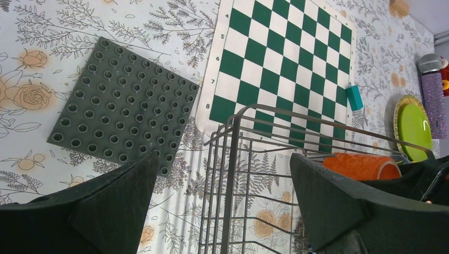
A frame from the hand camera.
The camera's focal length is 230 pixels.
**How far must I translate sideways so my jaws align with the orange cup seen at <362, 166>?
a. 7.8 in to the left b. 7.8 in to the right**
b.

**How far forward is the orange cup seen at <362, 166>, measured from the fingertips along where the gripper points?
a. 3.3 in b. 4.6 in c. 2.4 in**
a.

